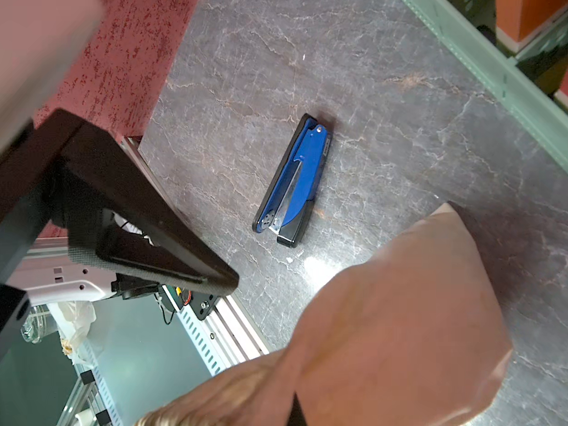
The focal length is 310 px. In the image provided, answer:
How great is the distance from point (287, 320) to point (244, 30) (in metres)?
0.404

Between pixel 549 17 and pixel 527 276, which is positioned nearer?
pixel 549 17

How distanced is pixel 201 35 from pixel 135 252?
19.37 inches

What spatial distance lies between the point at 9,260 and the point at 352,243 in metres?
0.329

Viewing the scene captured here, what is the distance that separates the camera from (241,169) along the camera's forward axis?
0.474m

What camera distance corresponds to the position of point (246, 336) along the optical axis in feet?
1.527

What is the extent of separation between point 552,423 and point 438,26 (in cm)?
34.6

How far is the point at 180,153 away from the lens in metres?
0.557

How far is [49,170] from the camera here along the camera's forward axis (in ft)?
0.320

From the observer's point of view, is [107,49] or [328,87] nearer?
[328,87]

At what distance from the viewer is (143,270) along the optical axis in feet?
0.453

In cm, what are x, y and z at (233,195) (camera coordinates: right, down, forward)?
(-8.1, -2.5, 48.3)

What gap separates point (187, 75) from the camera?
1.792ft

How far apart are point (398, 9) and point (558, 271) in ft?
0.941

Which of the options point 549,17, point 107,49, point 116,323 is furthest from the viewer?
point 116,323

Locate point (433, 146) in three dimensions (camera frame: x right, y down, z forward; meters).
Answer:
(0.153, -0.063, 0.328)

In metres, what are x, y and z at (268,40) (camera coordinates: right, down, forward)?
(-0.023, -0.226, 0.448)

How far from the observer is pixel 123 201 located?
0.357 ft

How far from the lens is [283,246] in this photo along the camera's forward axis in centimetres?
43.0

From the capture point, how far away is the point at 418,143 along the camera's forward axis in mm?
337

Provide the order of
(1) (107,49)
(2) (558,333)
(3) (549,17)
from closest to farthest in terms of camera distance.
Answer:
1. (3) (549,17)
2. (2) (558,333)
3. (1) (107,49)

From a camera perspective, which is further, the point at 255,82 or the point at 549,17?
the point at 255,82

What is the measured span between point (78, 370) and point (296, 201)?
0.816 m
